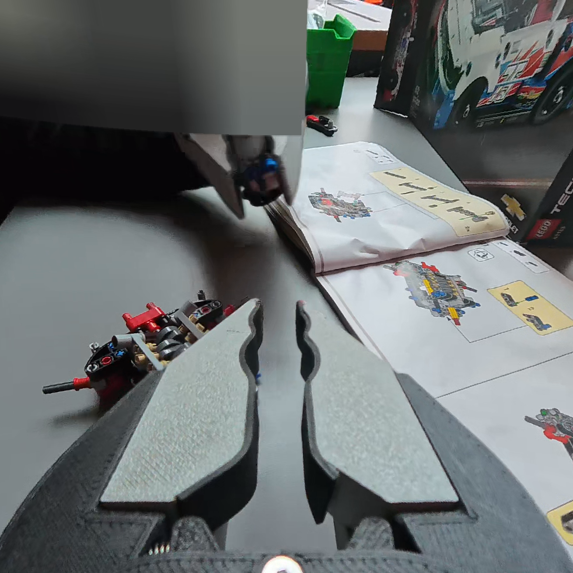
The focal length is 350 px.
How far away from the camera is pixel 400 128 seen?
586 millimetres

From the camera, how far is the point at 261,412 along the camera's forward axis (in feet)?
0.63

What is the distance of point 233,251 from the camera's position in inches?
12.46

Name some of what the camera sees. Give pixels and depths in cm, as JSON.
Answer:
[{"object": "green bin", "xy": [329, 58], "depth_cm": 60.8}, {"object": "lego box", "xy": [542, 54], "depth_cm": 33.3}, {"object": "assembly", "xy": [151, 345], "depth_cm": 19.3}, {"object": "open instruction booklet", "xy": [497, 326], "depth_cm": 24.6}]

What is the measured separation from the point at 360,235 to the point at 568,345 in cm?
16.9

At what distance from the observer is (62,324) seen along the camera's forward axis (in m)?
0.24

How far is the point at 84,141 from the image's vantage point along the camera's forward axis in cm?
34.8

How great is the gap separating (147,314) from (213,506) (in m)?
0.17

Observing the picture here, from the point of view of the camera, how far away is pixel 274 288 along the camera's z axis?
0.916ft

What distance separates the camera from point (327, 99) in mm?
649

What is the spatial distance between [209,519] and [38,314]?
24.8cm

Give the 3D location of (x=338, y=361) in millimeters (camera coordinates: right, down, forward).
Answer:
(15, 22, 98)

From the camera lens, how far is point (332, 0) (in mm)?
1439

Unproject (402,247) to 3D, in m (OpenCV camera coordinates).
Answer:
(0.097, -0.029, 0.305)
